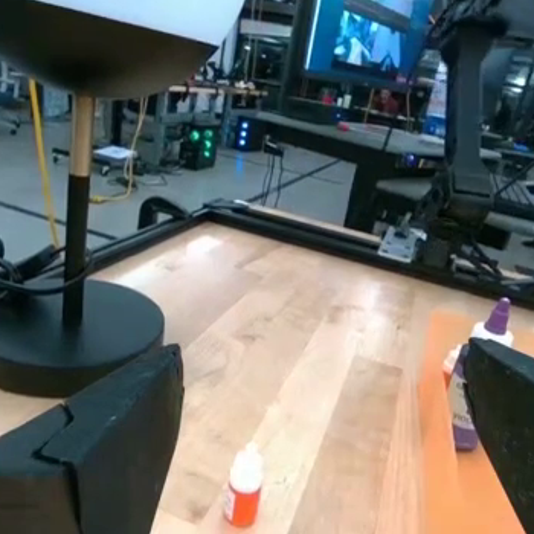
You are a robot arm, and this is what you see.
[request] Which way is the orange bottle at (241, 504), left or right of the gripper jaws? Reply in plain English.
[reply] Hmm, left.
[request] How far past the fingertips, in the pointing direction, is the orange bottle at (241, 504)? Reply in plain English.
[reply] Estimated 11.6 centimeters.
